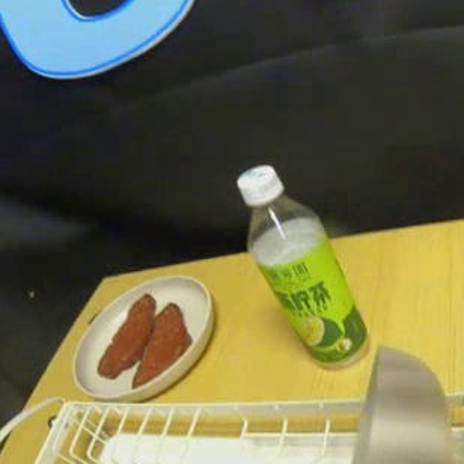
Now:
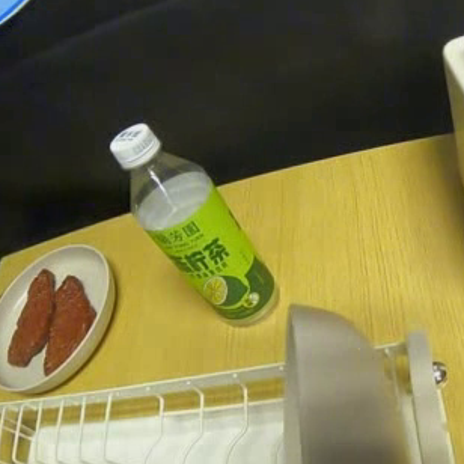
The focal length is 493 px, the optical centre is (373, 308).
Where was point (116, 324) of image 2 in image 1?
[210, 352]
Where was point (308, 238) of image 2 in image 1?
[402, 299]
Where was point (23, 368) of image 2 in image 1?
[111, 379]
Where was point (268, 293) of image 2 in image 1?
[361, 341]
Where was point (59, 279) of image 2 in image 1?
[160, 305]
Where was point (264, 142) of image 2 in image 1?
[370, 201]
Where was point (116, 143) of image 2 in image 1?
[243, 180]
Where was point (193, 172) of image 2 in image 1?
[308, 218]
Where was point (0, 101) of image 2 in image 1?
[126, 130]
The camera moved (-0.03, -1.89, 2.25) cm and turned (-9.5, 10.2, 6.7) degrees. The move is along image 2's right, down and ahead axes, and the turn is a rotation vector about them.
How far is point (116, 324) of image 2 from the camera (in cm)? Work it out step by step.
Same point in image 1: (210, 352)
Lens distortion: too large to triangulate
Depth: about 44.8 cm
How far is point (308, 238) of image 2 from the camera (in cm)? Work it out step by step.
Same point in image 1: (402, 299)
Lens distortion: too large to triangulate
Depth: about 47.3 cm
